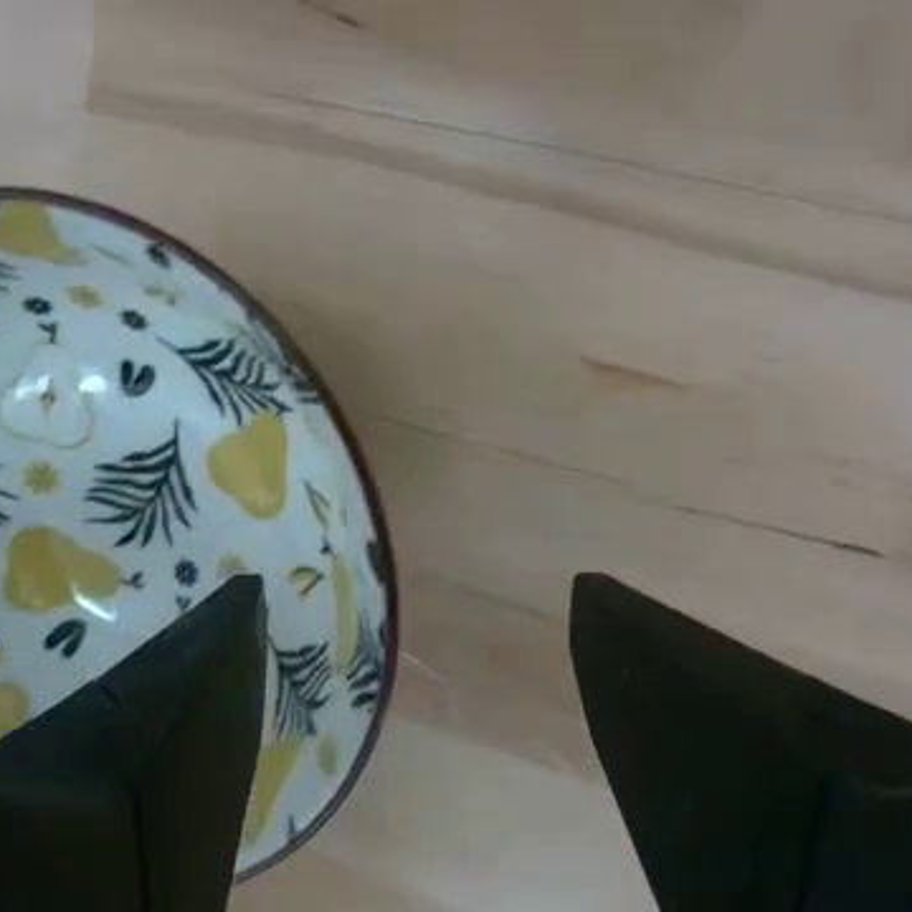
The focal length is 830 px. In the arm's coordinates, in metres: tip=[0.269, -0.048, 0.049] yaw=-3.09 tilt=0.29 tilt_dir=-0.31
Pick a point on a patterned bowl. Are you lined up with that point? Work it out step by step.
Patterned bowl: pixel (46, 442)
Going straight down, the gripper lands at: (472, 489)
Gap right in the image ≈ -0.089 m
Gap up in the image ≈ 0.005 m
Image right, in the arm's axes = (cos(yaw), sin(yaw)) = (cos(-3.09), sin(-3.09)) = (-0.999, -0.052)
Image up, in the arm's axes = (-sin(yaw), cos(yaw)) = (0.052, -0.999)
Move = gap right × image right + gap up × image up = -0.089 × (-0.999, -0.052) + 0.005 × (0.052, -0.999) = (0.089, 0.000) m
Target = tip + move = (0.269, -0.048) + (0.089, 0.000) = (0.358, -0.048) m
Distance to move = √(0.089² + 0.000²) = 0.089 m
Lined up (within 0.02 m)? 0.089 ≥ 0.02, so no
